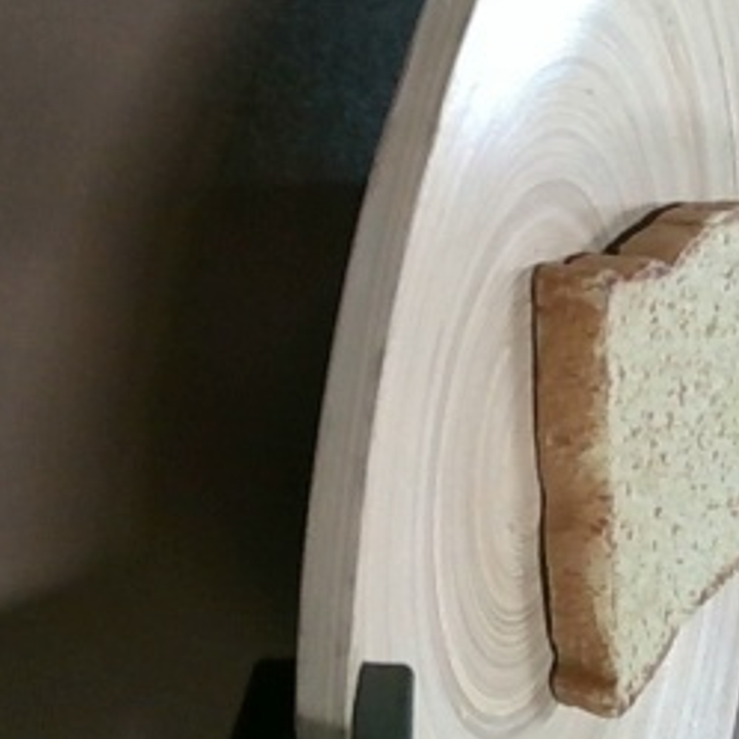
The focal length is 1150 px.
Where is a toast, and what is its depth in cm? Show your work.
Location: (675, 446)
Edge pixels: (666, 207), (683, 625)
Size in the image = sqrt((683 - 666)^2 + (625 - 207)^2) = 418 px
Actual size ≈ 11.1 cm
Distance = focal length * actual size / size in the image = 1150 * 11.1 / 418 = 30.5 cm
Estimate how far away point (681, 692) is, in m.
0.34
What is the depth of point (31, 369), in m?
0.16
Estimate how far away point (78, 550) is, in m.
0.18
